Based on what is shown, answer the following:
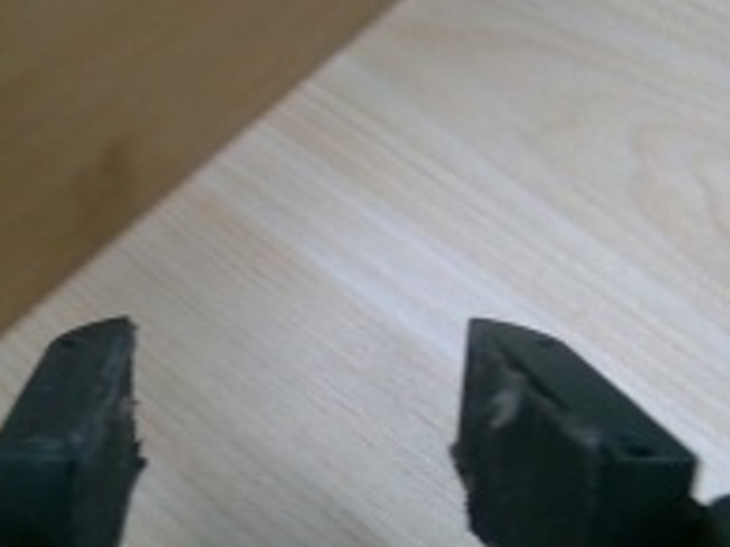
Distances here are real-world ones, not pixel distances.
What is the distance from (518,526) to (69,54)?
0.271 feet

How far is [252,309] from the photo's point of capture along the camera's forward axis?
143 millimetres

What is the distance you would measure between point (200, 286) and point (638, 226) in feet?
0.27

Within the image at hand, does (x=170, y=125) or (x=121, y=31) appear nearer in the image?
(x=121, y=31)

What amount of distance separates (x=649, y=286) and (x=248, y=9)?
3.41 inches

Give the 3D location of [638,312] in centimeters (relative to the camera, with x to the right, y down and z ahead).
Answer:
(4.7, 0.7, 15.4)

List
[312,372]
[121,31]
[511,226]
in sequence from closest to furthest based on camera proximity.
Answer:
1. [121,31]
2. [312,372]
3. [511,226]

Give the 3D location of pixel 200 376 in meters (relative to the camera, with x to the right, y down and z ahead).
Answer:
(-0.028, 0.017, 0.135)

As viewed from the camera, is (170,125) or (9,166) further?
(170,125)

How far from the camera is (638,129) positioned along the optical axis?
0.18 m

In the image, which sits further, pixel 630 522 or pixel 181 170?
pixel 181 170

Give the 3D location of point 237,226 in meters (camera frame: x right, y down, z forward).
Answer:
(-0.024, -0.009, 0.152)

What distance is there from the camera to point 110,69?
4.66 inches

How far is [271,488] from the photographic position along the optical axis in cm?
12.6

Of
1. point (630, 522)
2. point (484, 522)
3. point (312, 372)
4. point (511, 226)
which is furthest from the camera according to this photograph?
point (511, 226)

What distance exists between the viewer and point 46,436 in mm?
66

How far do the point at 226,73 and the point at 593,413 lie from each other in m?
0.10

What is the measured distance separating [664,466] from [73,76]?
89 millimetres

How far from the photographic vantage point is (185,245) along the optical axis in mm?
148

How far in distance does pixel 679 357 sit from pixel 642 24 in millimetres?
83

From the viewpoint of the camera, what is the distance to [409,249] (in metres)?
0.15

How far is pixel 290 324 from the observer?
0.14 meters

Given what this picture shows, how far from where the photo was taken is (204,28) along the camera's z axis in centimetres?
13.2
